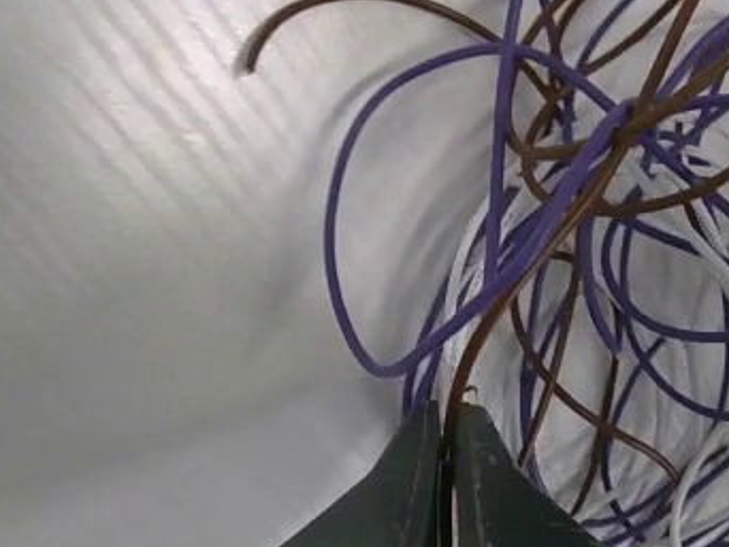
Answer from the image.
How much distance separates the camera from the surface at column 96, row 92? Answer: 135mm
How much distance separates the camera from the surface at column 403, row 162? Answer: 156mm
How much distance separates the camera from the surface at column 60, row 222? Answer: 135mm
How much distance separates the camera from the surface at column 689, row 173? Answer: 170mm
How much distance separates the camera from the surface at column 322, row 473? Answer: 158mm
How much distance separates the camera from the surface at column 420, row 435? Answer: 124mm
